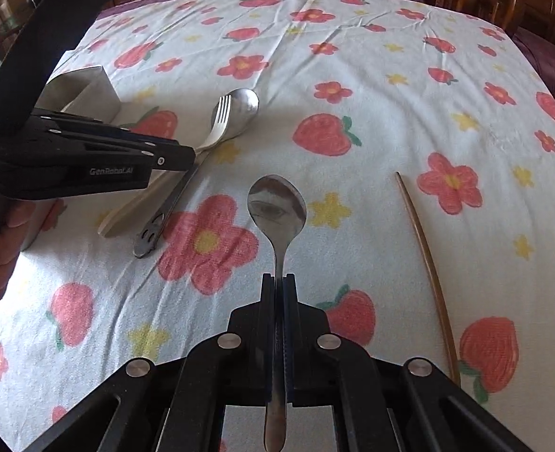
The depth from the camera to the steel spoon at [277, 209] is 14.0 cm.
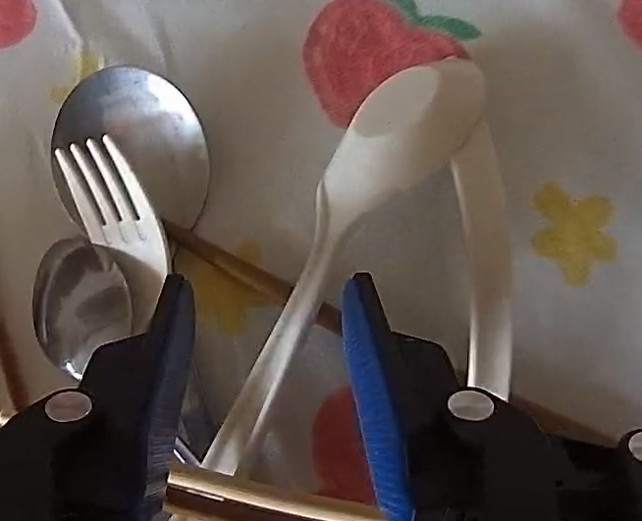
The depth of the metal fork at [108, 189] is 14.0 cm.
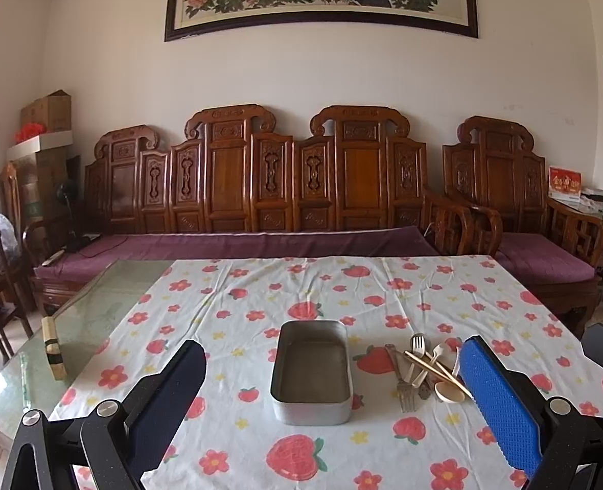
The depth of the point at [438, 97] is 147.3 cm.
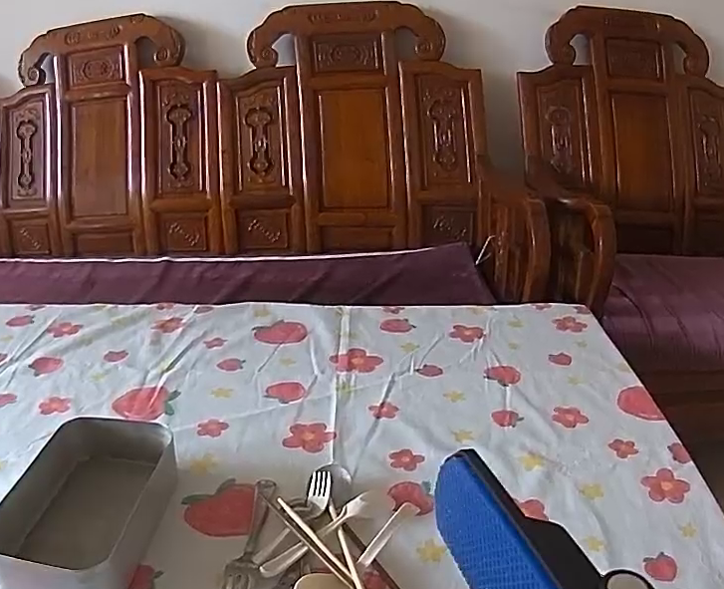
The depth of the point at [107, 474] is 56.1 cm.
